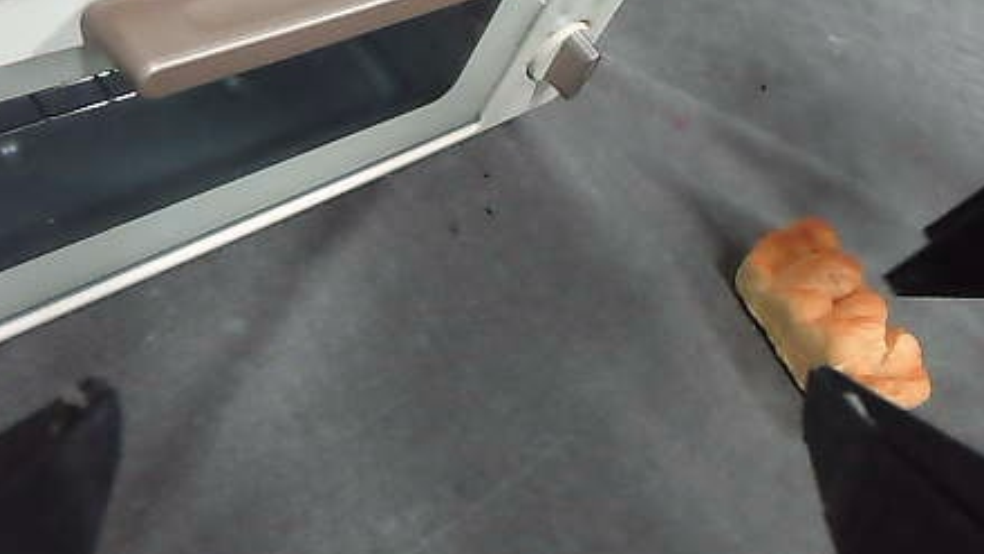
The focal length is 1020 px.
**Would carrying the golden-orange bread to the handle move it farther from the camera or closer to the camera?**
Closer.

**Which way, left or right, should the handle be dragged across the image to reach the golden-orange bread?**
Right.

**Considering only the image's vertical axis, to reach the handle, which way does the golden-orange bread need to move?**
Up.

